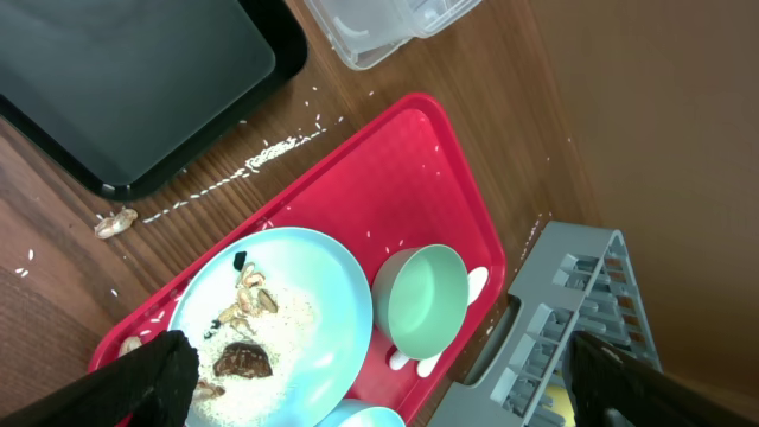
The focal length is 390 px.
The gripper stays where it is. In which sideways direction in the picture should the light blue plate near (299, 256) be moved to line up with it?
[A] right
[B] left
[A] right
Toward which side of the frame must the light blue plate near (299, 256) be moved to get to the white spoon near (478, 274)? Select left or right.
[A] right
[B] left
[A] right
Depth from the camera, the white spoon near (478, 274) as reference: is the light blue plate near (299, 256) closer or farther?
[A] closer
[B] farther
[A] closer
